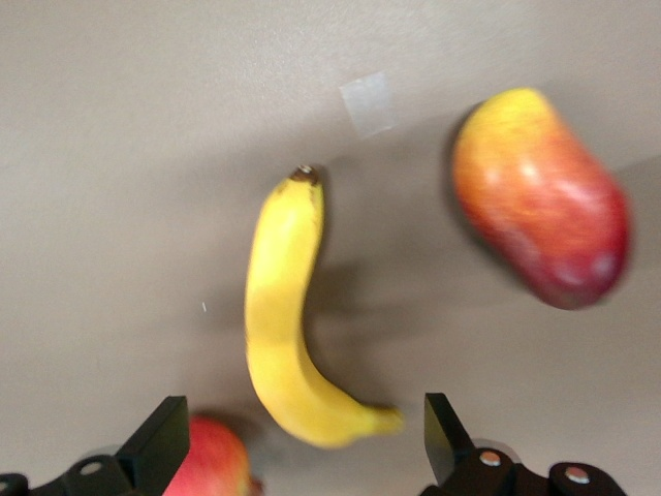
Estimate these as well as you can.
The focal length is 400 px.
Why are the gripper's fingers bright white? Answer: They aren't white; the gripper's fingers are black.
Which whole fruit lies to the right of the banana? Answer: the mango
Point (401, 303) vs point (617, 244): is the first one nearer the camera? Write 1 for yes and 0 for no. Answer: 0
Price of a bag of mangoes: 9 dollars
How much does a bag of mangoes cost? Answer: A bag of mangoes costs 9 dollars.
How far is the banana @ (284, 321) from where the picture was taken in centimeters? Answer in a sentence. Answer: The banana @ (284, 321) has a depth from the camera of 22.2 centimeters.
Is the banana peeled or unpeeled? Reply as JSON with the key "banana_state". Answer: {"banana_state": "unpeeled"}
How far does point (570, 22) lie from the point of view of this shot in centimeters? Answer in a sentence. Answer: Looking through the camera, point (570, 22) is about 19.7 centimeters away.
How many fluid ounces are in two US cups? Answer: There are 16 US fluid ounces in two US cups.
